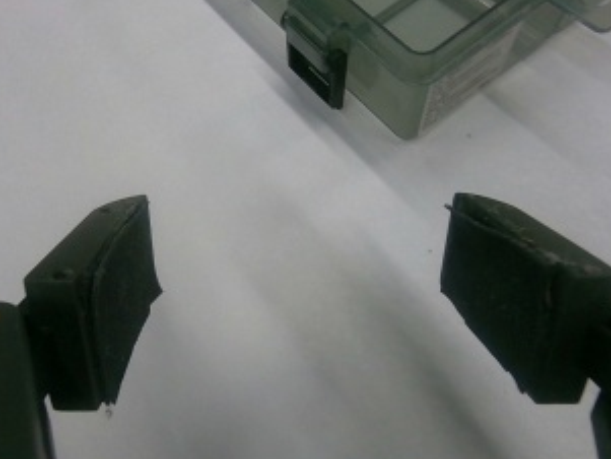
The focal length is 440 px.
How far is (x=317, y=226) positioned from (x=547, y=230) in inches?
2.83

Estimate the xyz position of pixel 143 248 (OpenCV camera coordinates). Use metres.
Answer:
(-0.035, 0.004, 0.091)

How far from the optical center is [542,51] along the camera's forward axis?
0.161 m

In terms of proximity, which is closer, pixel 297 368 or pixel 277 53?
pixel 297 368

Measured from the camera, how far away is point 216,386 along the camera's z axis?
0.127 meters

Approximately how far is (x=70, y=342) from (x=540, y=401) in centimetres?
7.9

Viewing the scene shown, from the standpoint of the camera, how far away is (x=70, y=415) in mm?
128

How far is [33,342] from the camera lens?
6.4 cm

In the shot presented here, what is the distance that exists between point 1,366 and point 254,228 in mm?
95

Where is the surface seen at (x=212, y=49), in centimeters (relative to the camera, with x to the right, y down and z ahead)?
(-3.8, -7.3, 17.6)

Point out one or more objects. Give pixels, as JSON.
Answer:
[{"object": "box", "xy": [435, 41]}]

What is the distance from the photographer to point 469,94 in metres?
0.150

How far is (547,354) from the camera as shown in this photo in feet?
0.249

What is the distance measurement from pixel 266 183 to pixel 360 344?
61 mm

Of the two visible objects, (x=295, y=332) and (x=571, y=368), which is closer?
(x=571, y=368)

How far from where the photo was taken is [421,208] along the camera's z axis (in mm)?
143

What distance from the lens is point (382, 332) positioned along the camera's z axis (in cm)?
12.9

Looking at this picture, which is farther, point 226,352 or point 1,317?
point 226,352
